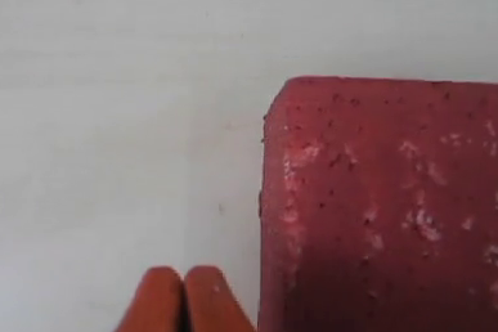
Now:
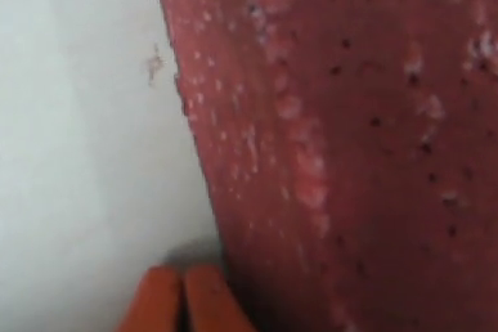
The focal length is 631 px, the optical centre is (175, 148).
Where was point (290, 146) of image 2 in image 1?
moved
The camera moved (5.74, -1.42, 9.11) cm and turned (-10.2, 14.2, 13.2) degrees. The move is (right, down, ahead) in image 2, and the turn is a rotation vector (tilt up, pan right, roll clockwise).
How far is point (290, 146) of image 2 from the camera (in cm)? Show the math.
In image 1: it moved, so can't triangulate
Depth ≈ 8.5 cm
